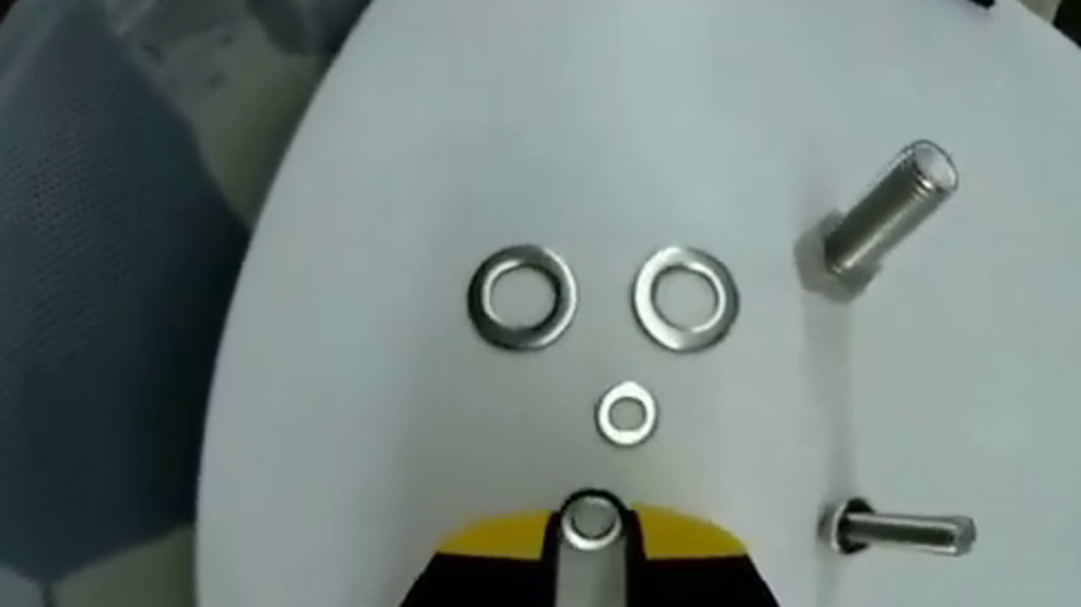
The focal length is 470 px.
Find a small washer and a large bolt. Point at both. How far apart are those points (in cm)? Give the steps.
Small washer: at (625, 413), depth ≈ 13.9 cm
Large bolt: at (876, 220), depth ≈ 11.7 cm
Gap in the image plane ≈ 9.4 cm
Depth gap = 13.9 - 11.7 = 2.2 cm
Total distance = √(gap in the image plane² + depth gap²) = √(9.4² + 2.2²) = 9.7 cm
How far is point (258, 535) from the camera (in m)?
0.122
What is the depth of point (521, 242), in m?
0.159
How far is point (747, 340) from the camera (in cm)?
14.7
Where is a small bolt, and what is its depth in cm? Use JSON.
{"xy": [898, 532], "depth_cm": 9.3}
